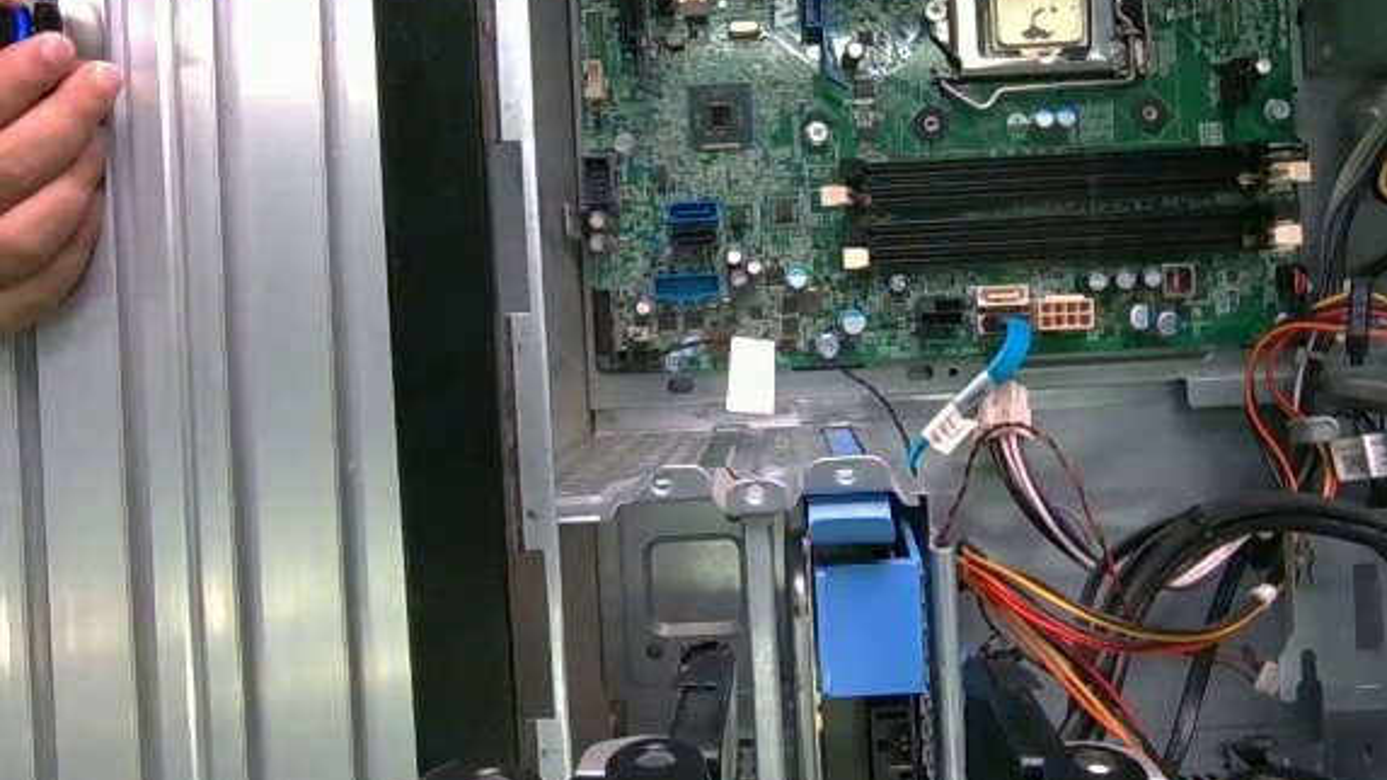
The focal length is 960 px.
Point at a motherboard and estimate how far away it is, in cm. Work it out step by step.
Position in the image: (933, 15)
Edge pixels: (576, 53), (1292, 30)
Apparent span = √((1292 - 576)² + (53 - 30)²) = 716 px
Real span ≈ 24.5 cm
Distance = focal length · real span / apparent span = 960 · 24.5 / 716 = 32.8 cm
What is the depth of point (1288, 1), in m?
0.325
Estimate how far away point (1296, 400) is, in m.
0.310
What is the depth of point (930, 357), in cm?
32.9
